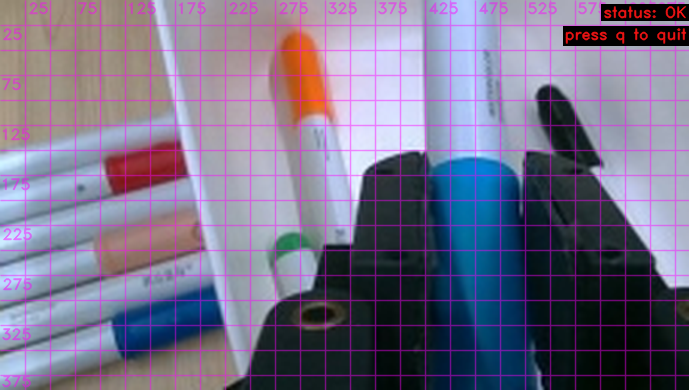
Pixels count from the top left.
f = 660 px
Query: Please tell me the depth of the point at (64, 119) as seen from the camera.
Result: 29.9 centimeters.
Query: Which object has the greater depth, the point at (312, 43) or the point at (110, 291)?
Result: The point at (312, 43).
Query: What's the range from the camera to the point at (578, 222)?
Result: 8.1 centimeters.
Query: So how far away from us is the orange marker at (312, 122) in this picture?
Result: 27.9 centimeters.
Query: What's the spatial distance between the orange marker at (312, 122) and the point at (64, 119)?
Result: 11.0 centimeters.
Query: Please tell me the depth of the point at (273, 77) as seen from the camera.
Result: 30.4 centimeters.
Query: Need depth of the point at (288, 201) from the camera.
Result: 28.4 centimeters.
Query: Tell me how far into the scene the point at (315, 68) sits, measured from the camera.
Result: 29.1 centimeters.
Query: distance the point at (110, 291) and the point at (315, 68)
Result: 12.2 centimeters.
